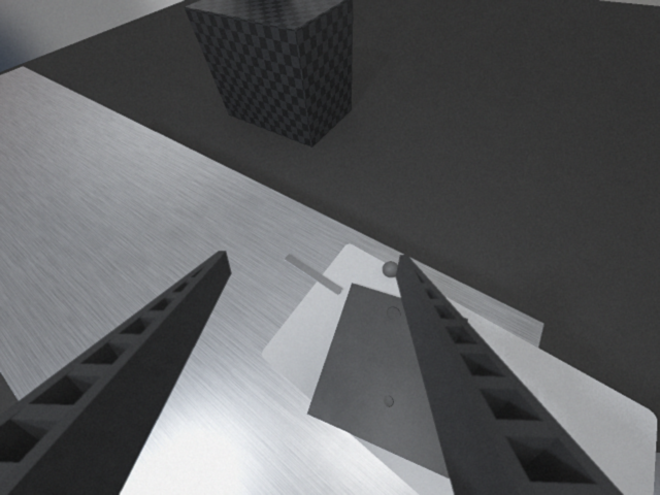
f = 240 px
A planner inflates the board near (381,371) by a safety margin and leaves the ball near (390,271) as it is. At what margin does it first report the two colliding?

About 2.8cm

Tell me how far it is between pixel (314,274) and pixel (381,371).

About 18.0cm

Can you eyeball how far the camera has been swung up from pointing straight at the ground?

About 32°

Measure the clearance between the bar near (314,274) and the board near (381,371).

About 1.1cm

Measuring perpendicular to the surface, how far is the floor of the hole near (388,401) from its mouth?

About 0.7cm

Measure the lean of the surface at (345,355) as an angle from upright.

About 90°

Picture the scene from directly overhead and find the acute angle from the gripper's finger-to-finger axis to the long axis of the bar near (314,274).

About 34°

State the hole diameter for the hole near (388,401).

About 1.3cm

